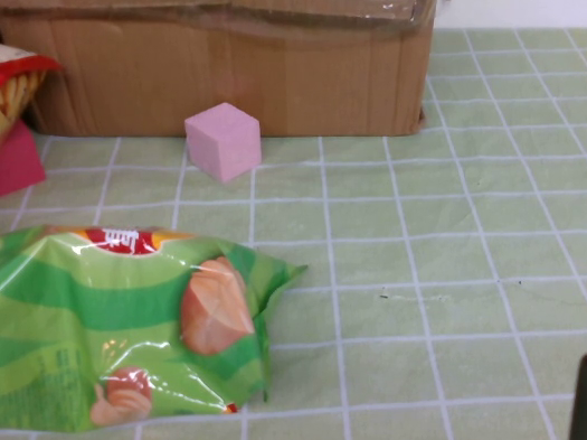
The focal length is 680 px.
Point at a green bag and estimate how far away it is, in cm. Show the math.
Position in the image: (124, 330)
Endpoints: (152, 231), (152, 415)
Size in the image = 415 - 231 = 184 px
True size ≈ 8.8 cm
Distance from the camera = focal length * true size / size in the image = 680 * 8.8 / 184 = 32.5 cm
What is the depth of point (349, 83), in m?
0.481
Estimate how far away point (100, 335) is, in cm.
29.9
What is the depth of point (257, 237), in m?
0.428
